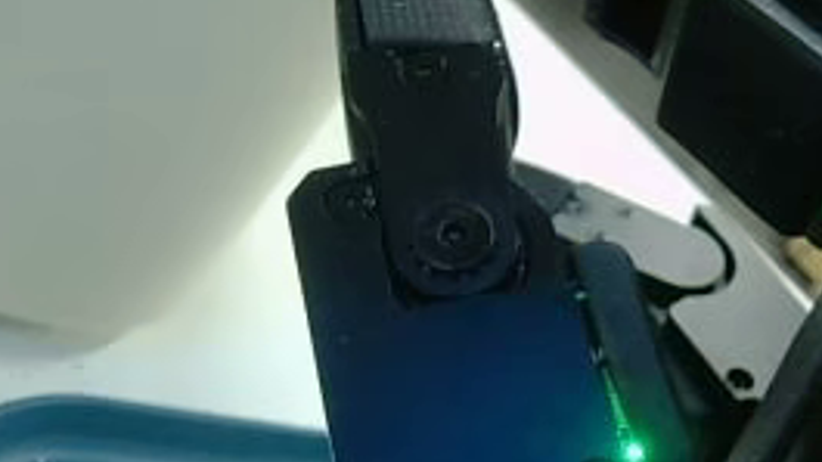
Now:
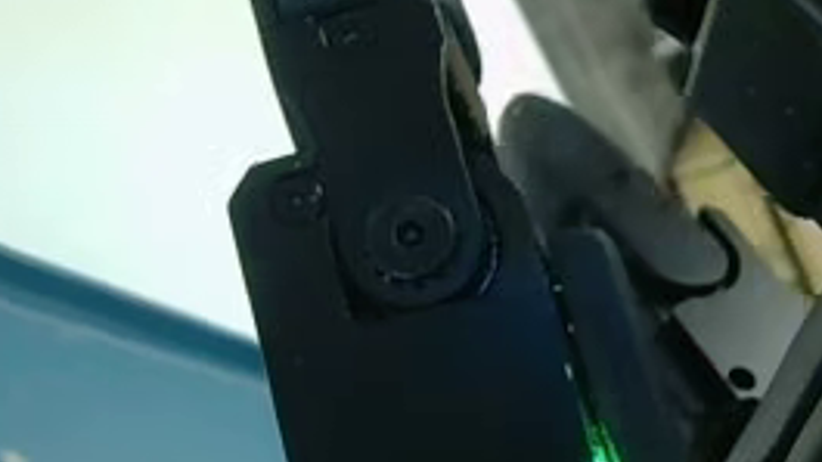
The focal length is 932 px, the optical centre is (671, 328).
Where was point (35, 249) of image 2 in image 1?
hidden
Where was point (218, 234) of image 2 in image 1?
hidden
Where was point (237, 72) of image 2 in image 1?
hidden
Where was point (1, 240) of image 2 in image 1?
hidden
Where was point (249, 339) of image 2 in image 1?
out of view
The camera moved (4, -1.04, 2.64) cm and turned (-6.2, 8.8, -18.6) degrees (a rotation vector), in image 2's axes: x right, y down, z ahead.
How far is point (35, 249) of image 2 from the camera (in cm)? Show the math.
Match in image 1: hidden, so can't triangulate
Estimated depth ≈ 24.1 cm
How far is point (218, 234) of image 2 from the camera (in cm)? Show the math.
Match in image 1: hidden, so can't triangulate
Estimated depth ≈ 30.1 cm
